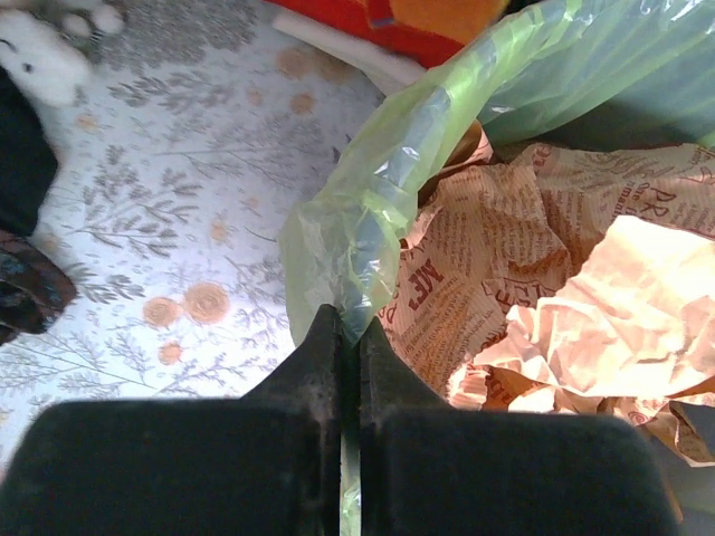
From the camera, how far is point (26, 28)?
1.069ft

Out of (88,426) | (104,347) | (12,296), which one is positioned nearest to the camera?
(88,426)

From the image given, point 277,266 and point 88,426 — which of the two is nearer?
point 88,426

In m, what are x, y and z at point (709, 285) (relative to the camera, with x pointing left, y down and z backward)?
(-0.131, 0.003, -0.159)

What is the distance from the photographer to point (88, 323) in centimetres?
38.6

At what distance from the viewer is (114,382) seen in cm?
39.4

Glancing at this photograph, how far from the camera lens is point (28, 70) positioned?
1.124 feet

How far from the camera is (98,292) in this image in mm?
386

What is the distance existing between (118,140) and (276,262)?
0.177 m

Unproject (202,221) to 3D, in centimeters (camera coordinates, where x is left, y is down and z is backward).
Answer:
(14.5, -5.1, -40.7)

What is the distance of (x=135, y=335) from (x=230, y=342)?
0.085 meters

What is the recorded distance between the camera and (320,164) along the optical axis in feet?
1.410

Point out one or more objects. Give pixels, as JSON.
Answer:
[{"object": "bag", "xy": [374, 201]}]

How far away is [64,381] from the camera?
1.257ft

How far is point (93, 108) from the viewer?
37.7cm

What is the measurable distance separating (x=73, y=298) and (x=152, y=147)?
150mm

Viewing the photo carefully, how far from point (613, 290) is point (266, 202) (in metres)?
0.326
